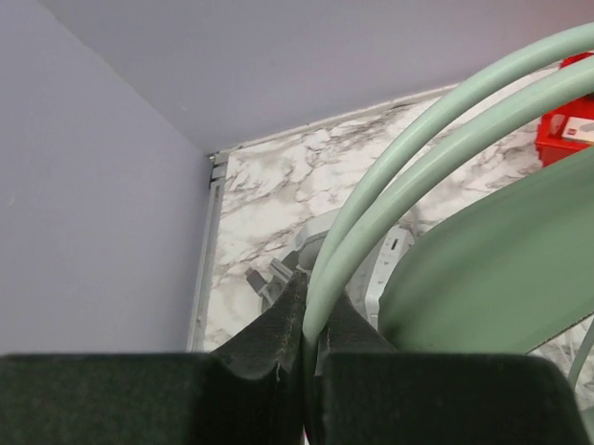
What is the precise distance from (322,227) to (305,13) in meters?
0.28

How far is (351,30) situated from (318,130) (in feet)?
0.56

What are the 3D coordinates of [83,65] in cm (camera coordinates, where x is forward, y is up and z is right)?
(57.2, 20.6, -27.7)

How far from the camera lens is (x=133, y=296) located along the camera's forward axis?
56.6 cm

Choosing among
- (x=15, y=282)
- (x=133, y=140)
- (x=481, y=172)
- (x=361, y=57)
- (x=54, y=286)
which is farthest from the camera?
(x=133, y=140)

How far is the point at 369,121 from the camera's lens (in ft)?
2.07

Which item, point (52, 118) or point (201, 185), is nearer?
point (52, 118)

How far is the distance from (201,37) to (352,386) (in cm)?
60.1

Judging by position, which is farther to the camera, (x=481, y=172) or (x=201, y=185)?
(x=201, y=185)

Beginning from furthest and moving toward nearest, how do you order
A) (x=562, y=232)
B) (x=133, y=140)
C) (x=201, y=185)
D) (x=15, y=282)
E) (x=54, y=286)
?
(x=201, y=185) > (x=133, y=140) > (x=54, y=286) > (x=15, y=282) > (x=562, y=232)

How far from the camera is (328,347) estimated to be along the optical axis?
8.1cm

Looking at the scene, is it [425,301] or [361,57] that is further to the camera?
[361,57]

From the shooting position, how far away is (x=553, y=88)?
73 millimetres

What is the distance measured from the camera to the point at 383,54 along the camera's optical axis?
563 mm

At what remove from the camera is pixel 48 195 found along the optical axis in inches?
19.34

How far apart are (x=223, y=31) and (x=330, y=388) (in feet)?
1.93

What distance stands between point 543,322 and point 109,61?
65.3cm

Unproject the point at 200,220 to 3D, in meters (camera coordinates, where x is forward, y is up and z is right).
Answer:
(0.723, 0.003, -0.161)

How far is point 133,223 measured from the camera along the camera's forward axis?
0.59 metres

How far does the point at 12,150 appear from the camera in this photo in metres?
0.47

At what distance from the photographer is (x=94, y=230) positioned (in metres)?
0.53

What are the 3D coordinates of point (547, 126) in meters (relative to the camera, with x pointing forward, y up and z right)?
(0.418, 0.103, 0.268)

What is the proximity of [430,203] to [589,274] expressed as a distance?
0.45 meters
